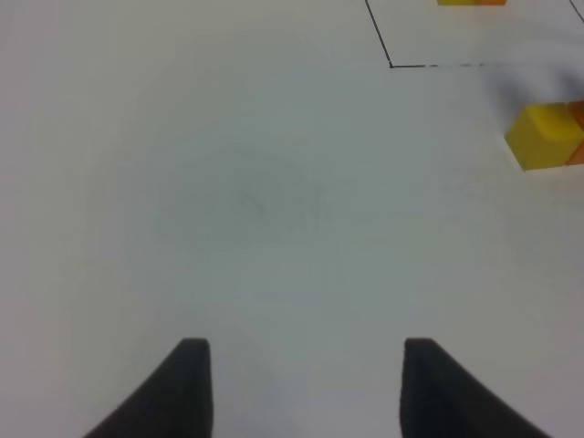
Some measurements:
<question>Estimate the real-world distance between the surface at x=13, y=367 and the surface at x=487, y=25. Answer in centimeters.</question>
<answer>54.4 cm</answer>
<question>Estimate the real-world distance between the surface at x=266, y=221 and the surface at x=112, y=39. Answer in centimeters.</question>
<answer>24.9 cm</answer>
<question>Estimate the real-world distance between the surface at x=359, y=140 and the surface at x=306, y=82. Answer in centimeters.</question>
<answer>8.3 cm</answer>
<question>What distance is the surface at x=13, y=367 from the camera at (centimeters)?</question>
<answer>33.5 cm</answer>
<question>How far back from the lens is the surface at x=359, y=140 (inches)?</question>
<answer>18.9 in</answer>
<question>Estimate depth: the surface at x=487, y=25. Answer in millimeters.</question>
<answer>596 mm</answer>
